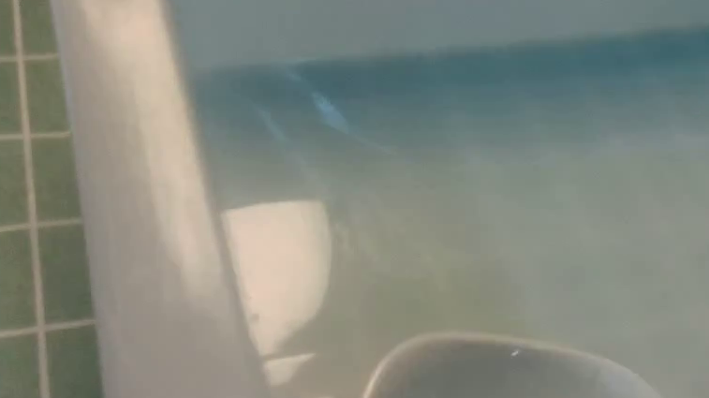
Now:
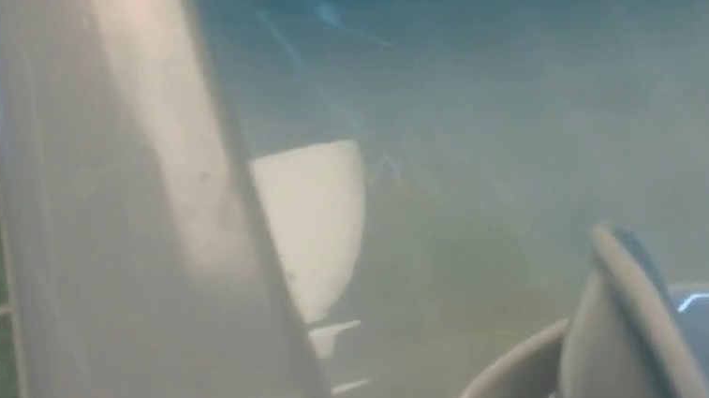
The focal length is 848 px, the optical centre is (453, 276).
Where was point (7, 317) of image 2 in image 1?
[34, 336]
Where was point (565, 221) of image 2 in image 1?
[479, 284]
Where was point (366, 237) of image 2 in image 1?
[320, 288]
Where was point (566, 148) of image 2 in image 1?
[487, 225]
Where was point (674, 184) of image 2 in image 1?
[571, 259]
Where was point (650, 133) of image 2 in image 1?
[557, 216]
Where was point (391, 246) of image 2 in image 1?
[339, 297]
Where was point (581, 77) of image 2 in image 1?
[506, 166]
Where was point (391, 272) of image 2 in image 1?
[337, 318]
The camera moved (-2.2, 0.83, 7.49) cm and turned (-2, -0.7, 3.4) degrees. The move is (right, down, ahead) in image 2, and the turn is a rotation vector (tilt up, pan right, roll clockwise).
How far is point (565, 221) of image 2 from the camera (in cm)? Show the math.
Same point in image 1: (479, 284)
Lens distortion: small
With the camera's turn undone = (479, 284) rotated by (2, 0.7, -3.4) degrees = (489, 253)
Shift in x = 489 - 565 = -76 px
Pixels from centre = 489 - 453 = 36 px
Depth = (focal length × move right - pixels from centre × move ahead) / shift = (848 × (-2.2) - 36 × 7.49) / (-76) = (-1865.6 - 269.64) / (-76) = -2135.24 / (-76) = 28.1 cm
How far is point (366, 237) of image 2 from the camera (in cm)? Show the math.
Same point in image 1: (320, 288)
Lens distortion: small
With the camera's turn undone = (320, 288) rotated by (2, 0.7, -3.4) degrees = (331, 266)
Shift in x = 331 - 366 = -35 px
Pixels from centre = 331 - 453 = -122 px
Depth = (focal length × move right - pixels from centre × move ahead) / shift = (848 × (-2.2) - (-122) × 7.49) / (-35) = (-1865.6 - (-913.78)) / (-35) = -951.82 / (-35) = 27.2 cm
